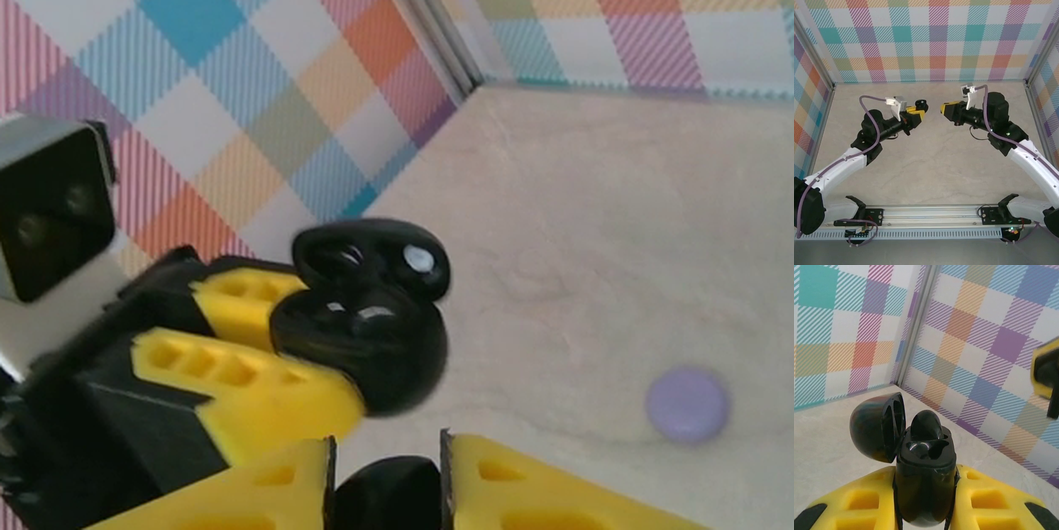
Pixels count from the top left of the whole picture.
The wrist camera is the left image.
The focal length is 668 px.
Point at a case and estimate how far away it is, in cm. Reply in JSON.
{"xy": [368, 341], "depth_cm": 16.5}
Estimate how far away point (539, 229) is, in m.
0.632
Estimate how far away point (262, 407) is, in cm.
16.3
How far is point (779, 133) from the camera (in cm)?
55.8
